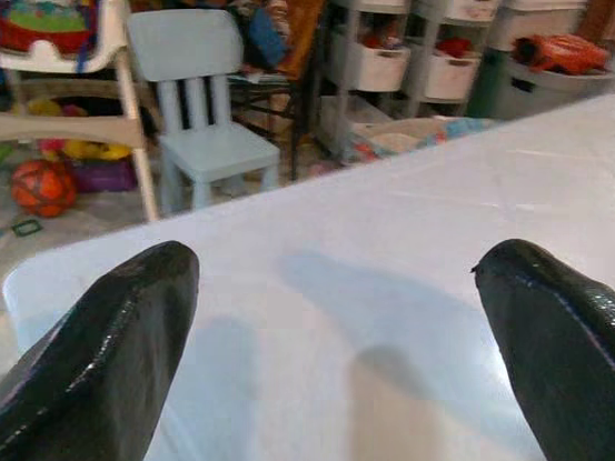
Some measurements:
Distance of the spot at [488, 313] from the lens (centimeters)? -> 10.1
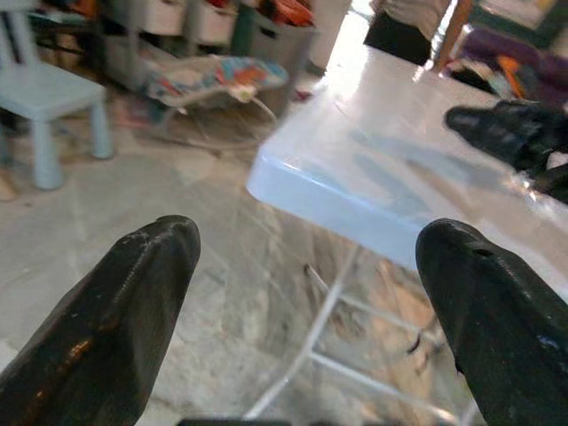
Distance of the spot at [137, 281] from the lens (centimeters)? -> 6.7
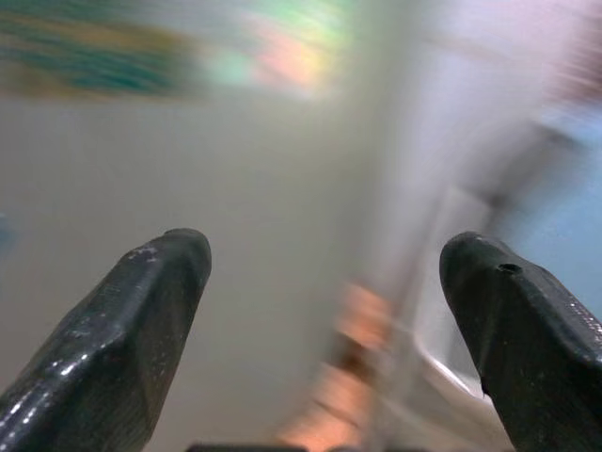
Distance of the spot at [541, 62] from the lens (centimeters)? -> 83.4
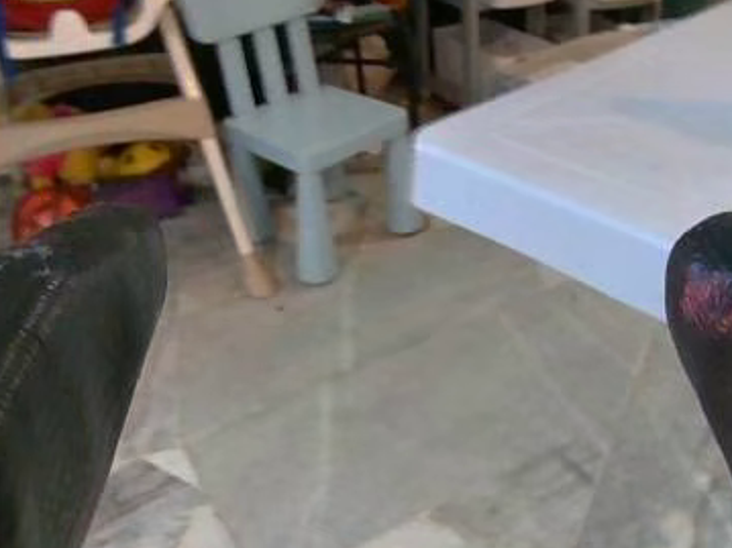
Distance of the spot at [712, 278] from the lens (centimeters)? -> 9.2
